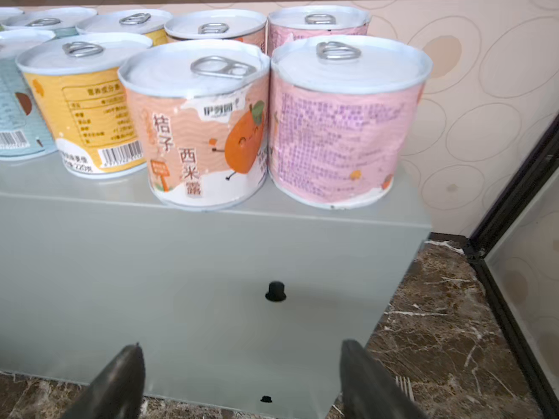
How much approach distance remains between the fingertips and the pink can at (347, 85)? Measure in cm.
approximately 6 cm

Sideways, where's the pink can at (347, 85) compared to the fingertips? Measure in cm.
4 cm to the right

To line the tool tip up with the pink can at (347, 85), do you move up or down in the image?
up

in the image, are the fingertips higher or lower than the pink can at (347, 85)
lower

